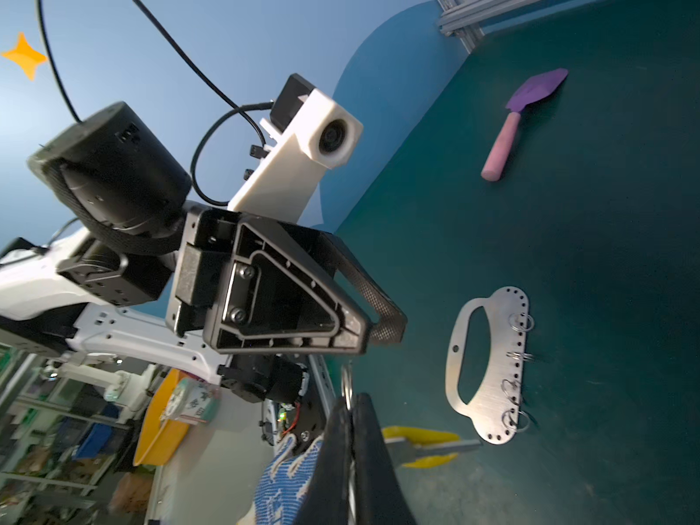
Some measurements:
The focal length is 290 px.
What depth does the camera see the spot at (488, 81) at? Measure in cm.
56.1 cm

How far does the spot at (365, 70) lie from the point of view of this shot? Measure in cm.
64.2 cm

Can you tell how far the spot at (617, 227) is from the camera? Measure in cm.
29.1 cm

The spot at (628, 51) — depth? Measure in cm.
36.7 cm

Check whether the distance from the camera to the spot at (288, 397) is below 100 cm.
yes

